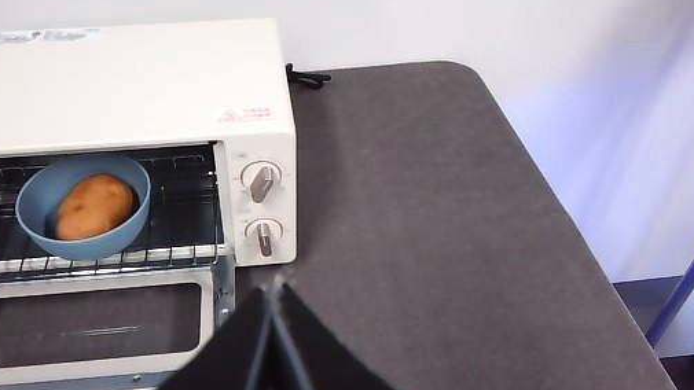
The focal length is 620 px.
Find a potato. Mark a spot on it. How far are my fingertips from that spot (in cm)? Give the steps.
Where the fingertips would meet: pixel (275, 300), depth ≈ 13.4 cm
Potato: pixel (92, 205), depth ≈ 55.7 cm
Forward = object depth − fingertip depth = 55.7 − 13.4 = 42.3 cm
Right of the fingertips ≈ -16.4 cm
Down from the fingertips ≈ -0.4 cm
Straight-line distance = √(forward² + right² + down²) = √(42.3² + (-16.4)² + (-0.4)²) = 45.4 cm
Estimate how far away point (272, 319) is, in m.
0.111
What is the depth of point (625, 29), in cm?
100.3
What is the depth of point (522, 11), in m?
0.956
